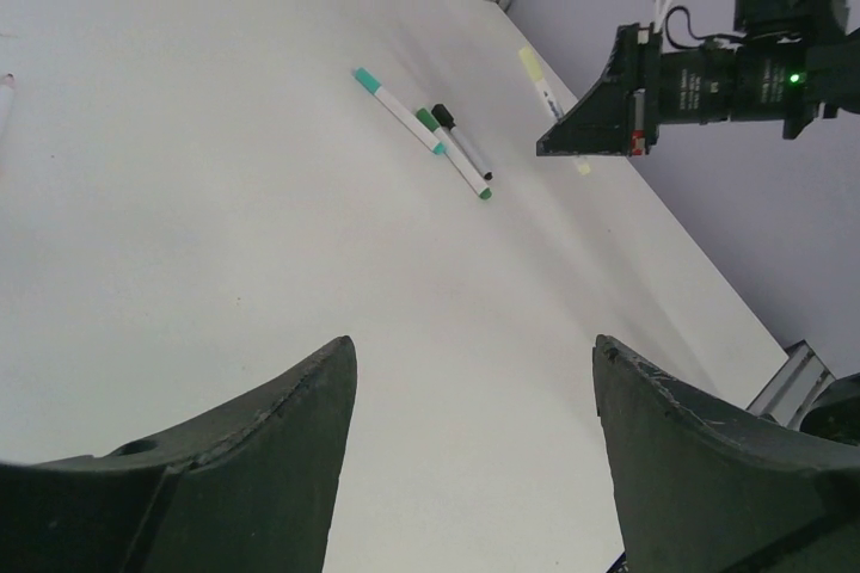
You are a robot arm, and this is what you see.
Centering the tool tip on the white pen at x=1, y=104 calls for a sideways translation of 29.9 centimeters left.
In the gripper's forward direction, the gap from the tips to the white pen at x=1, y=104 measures 21.3 centimeters.
